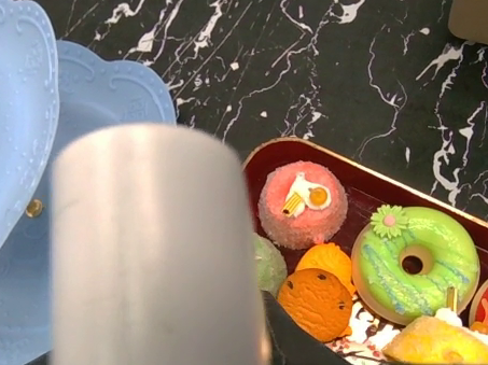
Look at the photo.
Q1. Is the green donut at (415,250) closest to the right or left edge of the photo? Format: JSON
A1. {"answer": "right"}

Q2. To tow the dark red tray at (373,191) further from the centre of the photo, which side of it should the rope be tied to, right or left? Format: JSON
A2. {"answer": "right"}

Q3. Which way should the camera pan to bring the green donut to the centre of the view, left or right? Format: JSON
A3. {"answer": "right"}

